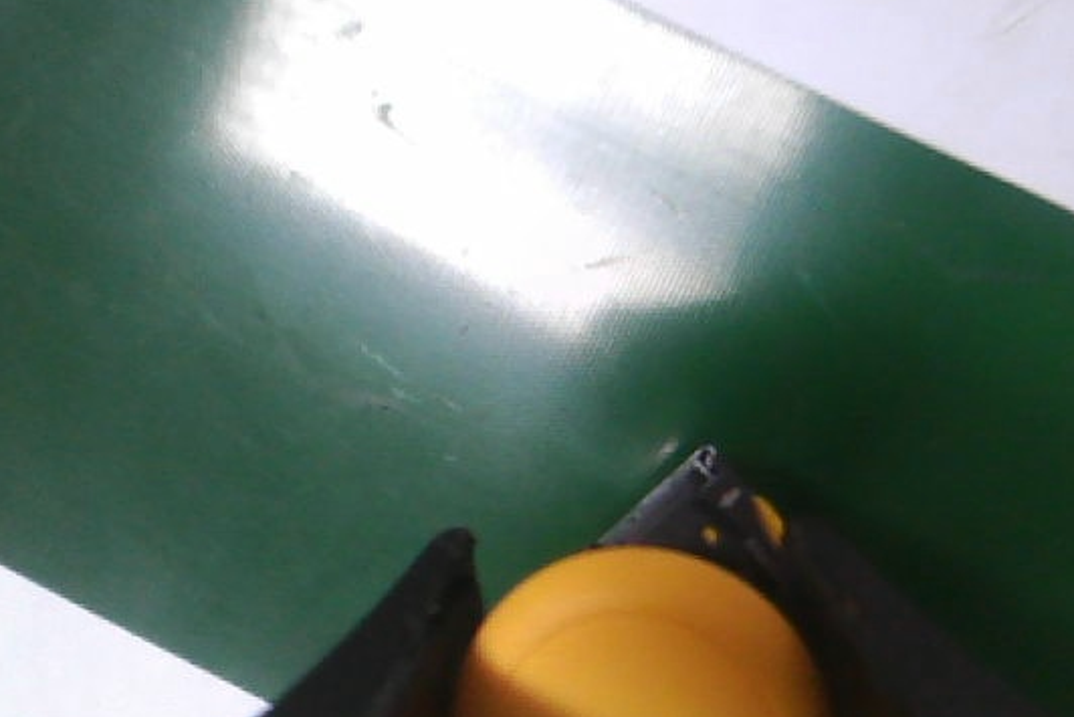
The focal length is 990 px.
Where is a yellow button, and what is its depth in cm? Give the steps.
Pixel: (640, 699)
Edges: (459, 693), (822, 693)
Apparent span = 822 - 459 = 363 px
Actual span ≈ 3.3 cm
Distance from the camera = focal length × actual span / apparent span = 990 × 3.3 / 363 = 9.0 cm
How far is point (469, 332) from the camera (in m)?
0.188
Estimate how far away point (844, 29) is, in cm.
25.4
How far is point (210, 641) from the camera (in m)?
0.192
